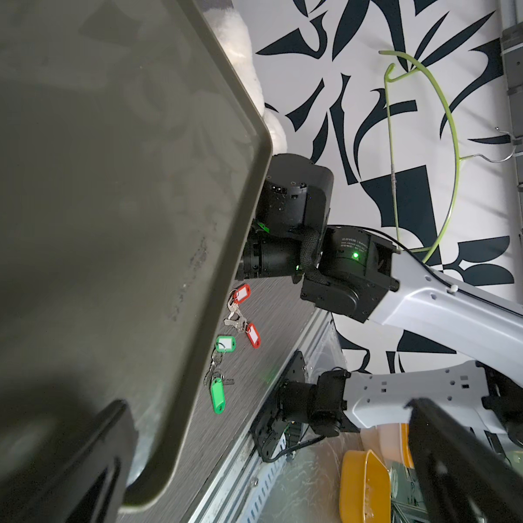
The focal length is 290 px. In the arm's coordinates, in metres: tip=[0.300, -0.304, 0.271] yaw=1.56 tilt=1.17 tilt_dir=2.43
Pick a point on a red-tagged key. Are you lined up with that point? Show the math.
Red-tagged key: at (253, 334)
Where the gripper would land if it went straight down: (169, 403)
Error right in the image ≈ 0.344 m
Error up in the image ≈ 0.048 m
Image right, in the arm's axes = (cos(yaw), sin(yaw)) = (cos(1.56), sin(1.56)) = (0.011, 1.000)
Image up, in the arm's axes = (-sin(yaw), cos(yaw)) = (-1.000, 0.011)
Move = error right * image right + error up * image up = 0.344 * (0.011, 1.000) + 0.048 * (-1.000, 0.011) = (-0.044, 0.345) m
New position = tip + move = (0.300, -0.304) + (-0.044, 0.345) = (0.256, 0.041) m
Distance to move = sqrt((-0.044)^2 + 0.345^2) = 0.348 m
Lined up (within 0.02 m)? 0.348 >= 0.02, so no
